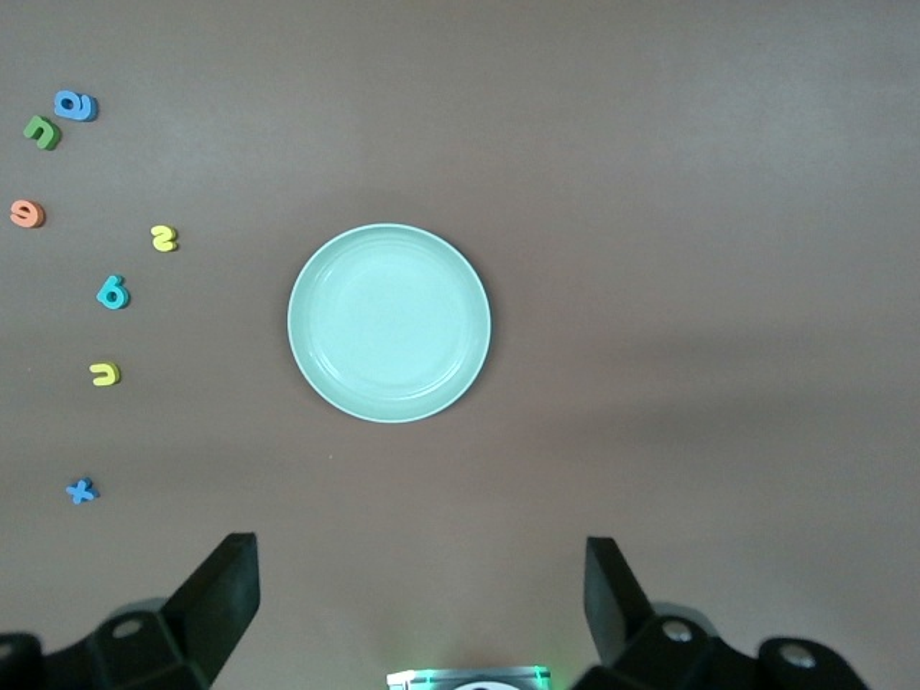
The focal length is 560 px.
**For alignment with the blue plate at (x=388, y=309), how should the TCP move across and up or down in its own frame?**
Left 0.060 m, up 0.051 m.

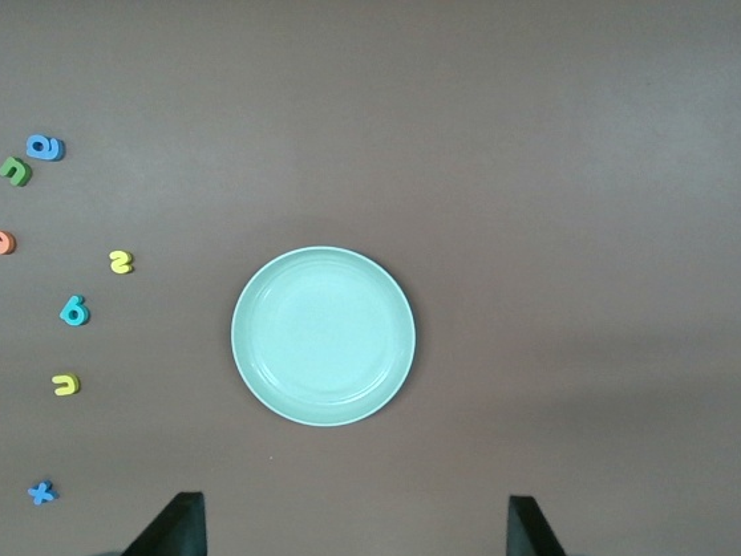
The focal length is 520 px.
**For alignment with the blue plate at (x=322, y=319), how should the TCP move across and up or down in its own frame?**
Left 0.066 m, up 0.014 m.

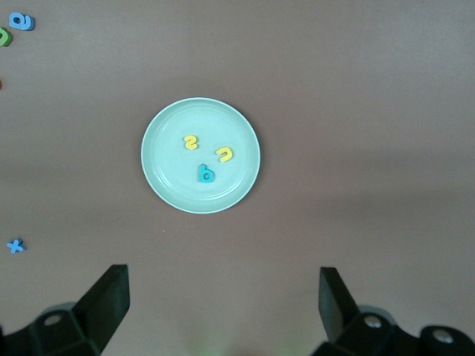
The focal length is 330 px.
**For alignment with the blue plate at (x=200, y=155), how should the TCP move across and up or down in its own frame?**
Left 0.067 m, up 0.015 m.

